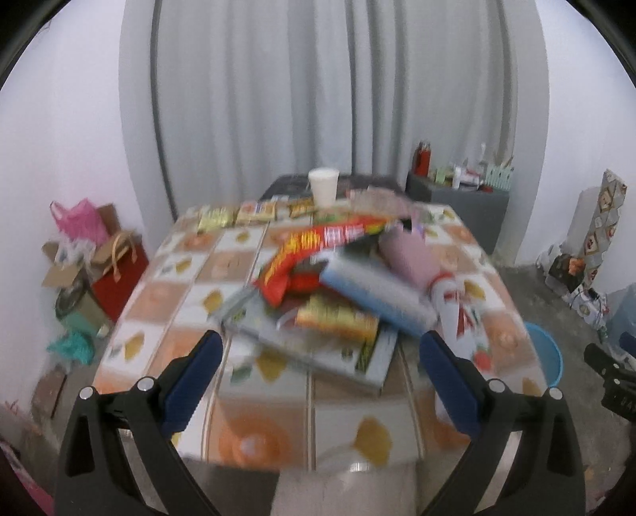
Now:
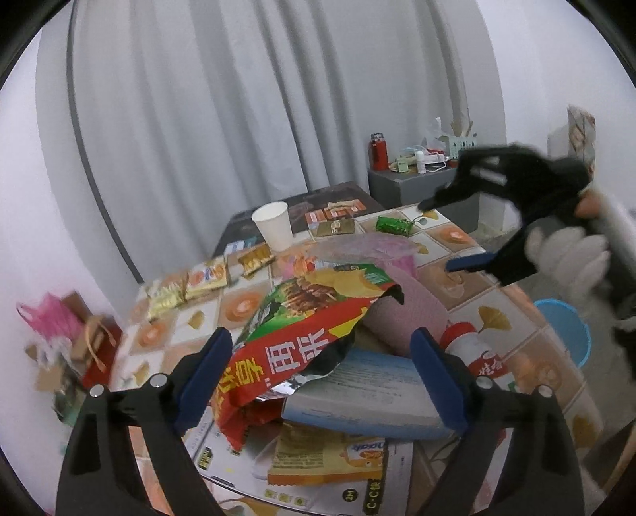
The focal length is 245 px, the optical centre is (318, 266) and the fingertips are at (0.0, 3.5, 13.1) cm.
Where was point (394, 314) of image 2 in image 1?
[402, 249]
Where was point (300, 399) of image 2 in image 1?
[337, 265]
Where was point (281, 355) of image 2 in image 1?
[333, 231]
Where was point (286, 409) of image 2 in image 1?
[325, 270]
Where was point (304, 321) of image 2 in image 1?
[351, 221]
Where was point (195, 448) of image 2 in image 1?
[231, 306]
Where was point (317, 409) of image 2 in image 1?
[345, 274]
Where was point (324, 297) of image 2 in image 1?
[365, 214]
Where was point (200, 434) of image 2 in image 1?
[240, 297]
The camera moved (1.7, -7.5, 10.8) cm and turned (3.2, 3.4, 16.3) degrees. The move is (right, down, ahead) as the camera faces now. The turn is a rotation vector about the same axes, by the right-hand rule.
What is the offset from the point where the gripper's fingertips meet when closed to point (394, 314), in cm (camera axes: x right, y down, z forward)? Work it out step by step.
Match in image 1: (402, 249)
Lens distortion: too large to triangulate
Estimated depth: about 21.1 cm
Right of the camera: about 6.9 cm
Down from the camera: about 4.4 cm
From the fingertips = (right, down, depth) - fingertips = (6.9, 4.4, 21.1) - (0.0, 3.5, 13.1) = (6.9, 0.9, 8.0) cm
If I closed now, would that point be between the fingertips? no
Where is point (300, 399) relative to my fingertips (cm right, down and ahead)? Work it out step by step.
Match in image 1: (337, 265)
Lens distortion: too large to triangulate
Estimated depth: about 13.5 cm
Right of the camera: about -1.1 cm
Down from the camera: about 8.2 cm
From the fingertips = (right, down, depth) - fingertips = (-1.1, 8.2, 13.5) - (0.0, 3.5, 13.1) = (-1.1, 4.7, 0.4) cm
If I closed now, would that point be between the fingertips? no
